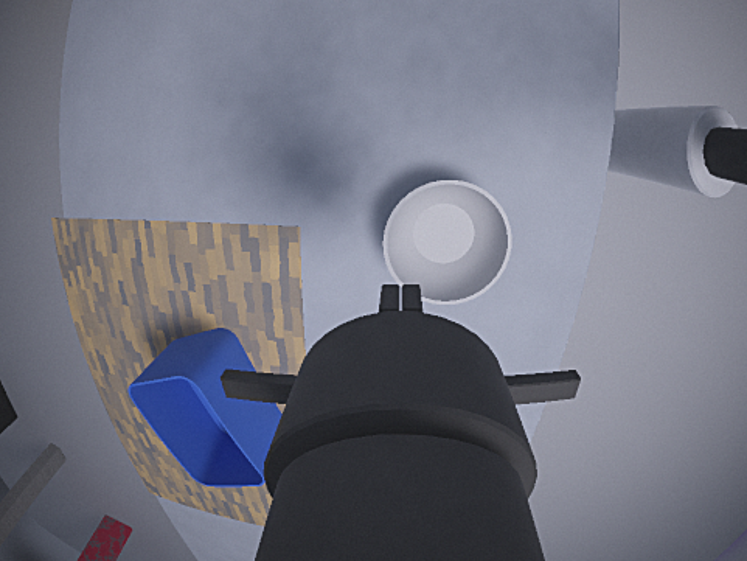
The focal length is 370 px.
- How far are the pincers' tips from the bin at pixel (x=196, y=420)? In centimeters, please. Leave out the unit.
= 32.2
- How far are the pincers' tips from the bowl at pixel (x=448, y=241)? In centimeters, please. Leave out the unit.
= 12.8
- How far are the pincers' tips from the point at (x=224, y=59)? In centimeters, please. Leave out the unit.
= 24.5
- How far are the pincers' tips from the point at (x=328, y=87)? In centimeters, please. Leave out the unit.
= 18.0
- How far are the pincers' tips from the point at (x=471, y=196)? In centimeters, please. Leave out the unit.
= 12.5
